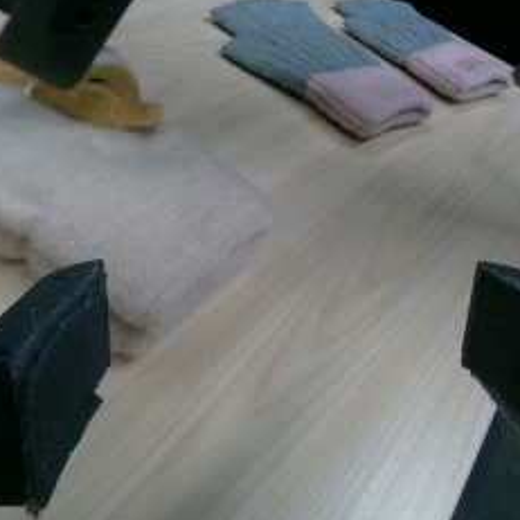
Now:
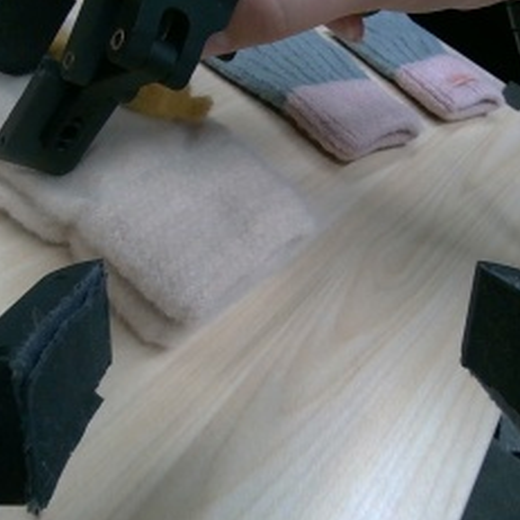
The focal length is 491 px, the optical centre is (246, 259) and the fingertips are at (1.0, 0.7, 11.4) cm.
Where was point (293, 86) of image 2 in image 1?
[312, 73]
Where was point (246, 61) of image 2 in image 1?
[267, 55]
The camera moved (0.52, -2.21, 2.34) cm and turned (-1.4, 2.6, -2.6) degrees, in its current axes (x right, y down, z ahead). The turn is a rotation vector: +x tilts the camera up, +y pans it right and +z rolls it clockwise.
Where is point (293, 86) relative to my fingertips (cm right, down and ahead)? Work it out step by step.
Same point in image 1: (312, 73)
Lens distortion: small
Without the rotation = (312, 73) rotated by (1.4, -2.6, 2.6) degrees = (299, 63)
Shift in y = 63 - 86 = -23 px
Pixels from centre = 63 - 259 = -196 px
Depth = (focal length * move down - pixels from centre * move ahead) / shift = (491 * (-2.21) - (-196) * 2.34) / (-23) = (-1085.11 - (-458.64)) / (-23) = -626.47 / (-23) = 27.2 cm
Right of the camera = (x - centre x) * depth / focal length = (293 - 246) * 27.2 / 491 = 2.6 cm
Down from the camera = (y - centre y) * depth / focal length = (86 - 259) * 27.2 / 491 = -9.6 cm
Offset = (right, down, depth) - fingertips = (2.6, -9.6, 27.2) - (1.0, 0.7, 11.4) = (1.6, -10.3, 15.8) cm
Would closing now pinch that exact spot? no
